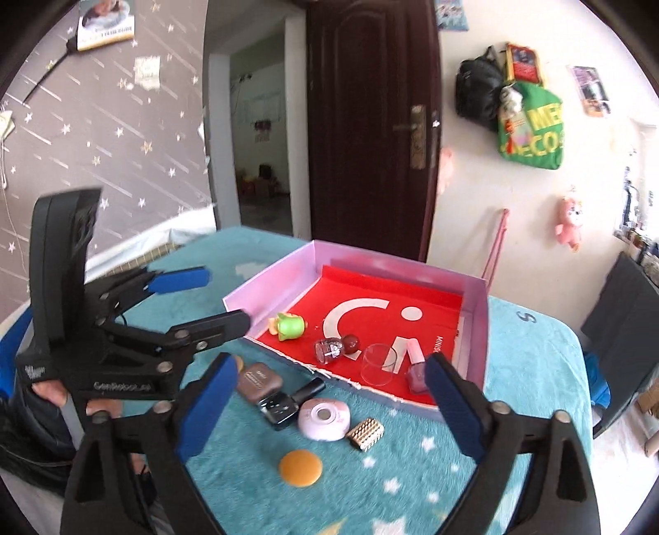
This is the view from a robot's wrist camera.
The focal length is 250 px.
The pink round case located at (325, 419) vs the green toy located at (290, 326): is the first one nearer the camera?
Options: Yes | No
Yes
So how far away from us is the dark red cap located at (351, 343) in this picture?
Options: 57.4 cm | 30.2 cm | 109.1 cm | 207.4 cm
30.2 cm
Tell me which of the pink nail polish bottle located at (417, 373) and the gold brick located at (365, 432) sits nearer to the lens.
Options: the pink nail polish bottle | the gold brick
the gold brick
